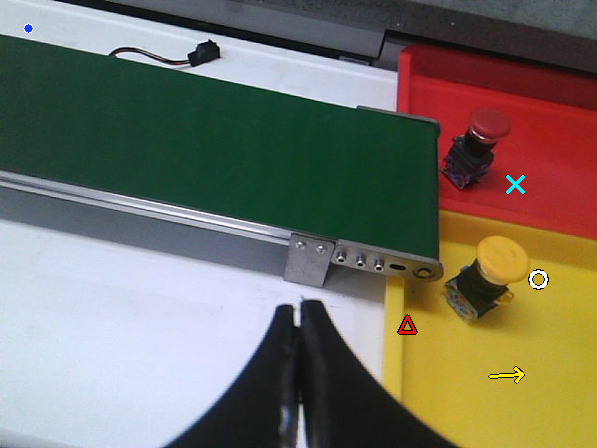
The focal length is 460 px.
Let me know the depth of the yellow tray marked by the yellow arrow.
Relative to the camera, the yellow tray marked by the yellow arrow sits at a depth of 35.9 centimetres.
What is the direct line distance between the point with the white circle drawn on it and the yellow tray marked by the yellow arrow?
The point with the white circle drawn on it and the yellow tray marked by the yellow arrow are 9.4 centimetres apart.
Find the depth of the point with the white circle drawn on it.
The point with the white circle drawn on it lies at roughly 41.3 centimetres from the camera.
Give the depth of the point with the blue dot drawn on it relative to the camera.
Relative to the camera, the point with the blue dot drawn on it sits at a depth of 55.3 centimetres.
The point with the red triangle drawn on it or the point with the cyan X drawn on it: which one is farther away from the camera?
Of the point with the red triangle drawn on it and the point with the cyan X drawn on it, the camera is farther from the point with the cyan X drawn on it.
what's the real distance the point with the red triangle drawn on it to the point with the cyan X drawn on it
The distance from the point with the red triangle drawn on it to the point with the cyan X drawn on it is 20.9 centimetres.
